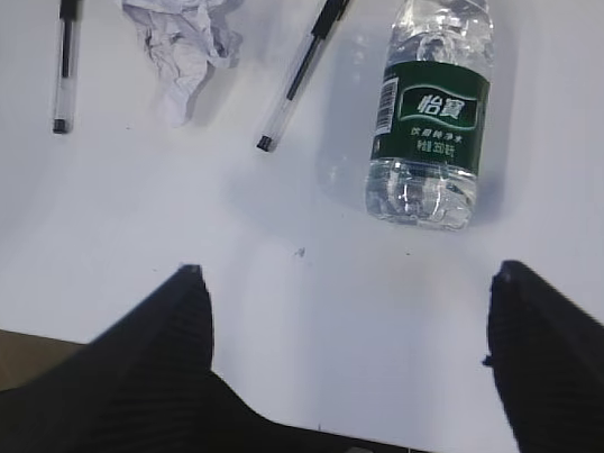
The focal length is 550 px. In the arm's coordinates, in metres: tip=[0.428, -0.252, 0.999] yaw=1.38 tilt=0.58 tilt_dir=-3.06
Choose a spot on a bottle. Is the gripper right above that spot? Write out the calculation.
Bottle: pixel (433, 106)
Spot straight below the gripper: (401, 250)
Offset right in the image ≈ 0.021 m
Offset up in the image ≈ 0.075 m
Image right, in the arm's axes = (cos(yaw), sin(yaw)) = (cos(1.38), sin(1.38)) = (0.190, 0.982)
Image up, in the arm's axes = (-sin(yaw), cos(yaw)) = (-0.982, 0.190)
Move = offset right × image right + offset up × image up = 0.021 × (0.190, 0.982) + 0.075 × (-0.982, 0.190) = (-0.070, 0.035) m
New position = tip + move = (0.428, -0.252) + (-0.070, 0.035) = (0.358, -0.217) m
Distance to move = √((-0.070)² + 0.035²) = 0.078 m
Lined up (within 0.02 m)? 0.078 ≥ 0.02, so no
